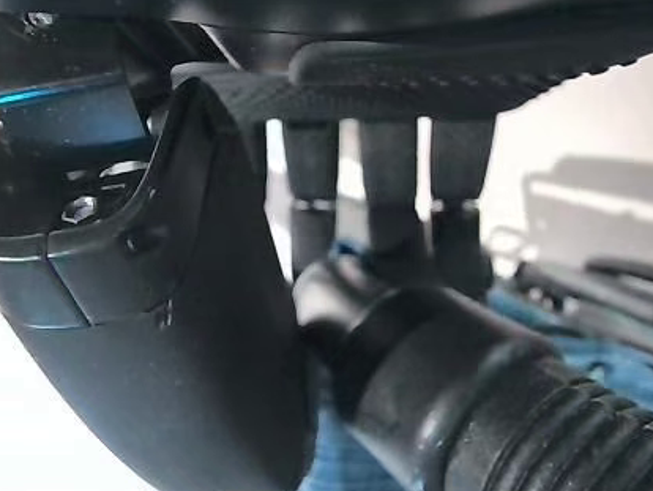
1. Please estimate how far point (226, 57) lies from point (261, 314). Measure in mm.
37 millimeters
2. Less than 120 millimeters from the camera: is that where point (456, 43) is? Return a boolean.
true
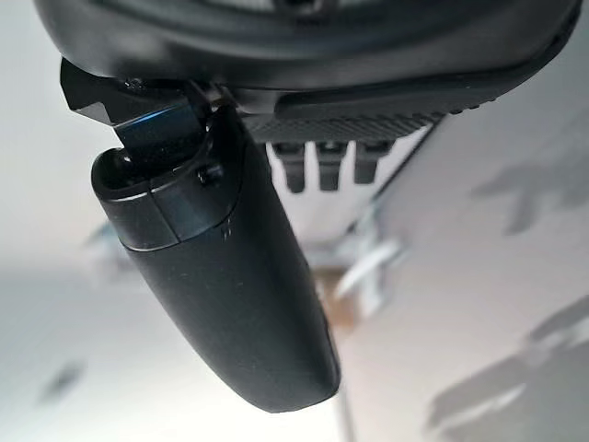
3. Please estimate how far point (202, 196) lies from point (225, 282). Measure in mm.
23 millimeters
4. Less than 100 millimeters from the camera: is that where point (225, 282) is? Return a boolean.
true
